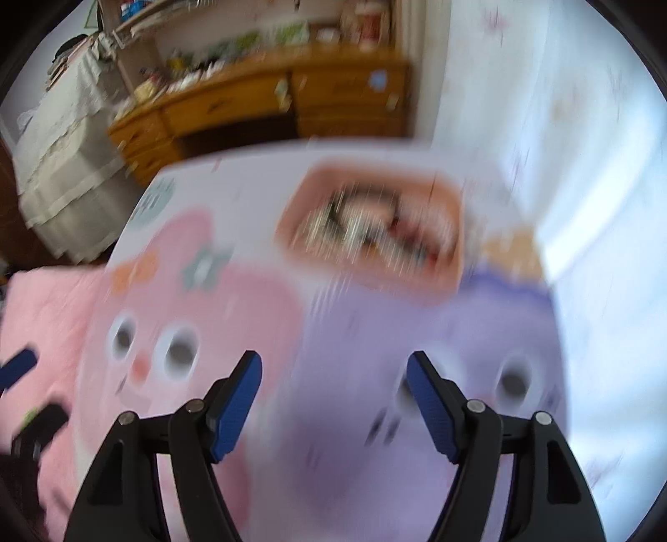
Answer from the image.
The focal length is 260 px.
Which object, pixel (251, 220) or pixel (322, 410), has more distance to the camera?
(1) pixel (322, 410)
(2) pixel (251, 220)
2
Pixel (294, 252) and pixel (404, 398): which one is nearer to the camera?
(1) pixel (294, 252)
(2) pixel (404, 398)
2
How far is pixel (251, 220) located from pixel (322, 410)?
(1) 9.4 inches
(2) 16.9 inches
1
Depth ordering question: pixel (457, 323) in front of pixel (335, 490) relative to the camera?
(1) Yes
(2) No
2
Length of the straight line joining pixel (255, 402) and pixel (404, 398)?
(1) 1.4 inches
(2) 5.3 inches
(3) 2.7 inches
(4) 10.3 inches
2
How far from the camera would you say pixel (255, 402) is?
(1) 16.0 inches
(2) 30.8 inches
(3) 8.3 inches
3
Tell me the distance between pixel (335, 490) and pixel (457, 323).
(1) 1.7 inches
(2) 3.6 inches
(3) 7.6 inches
3
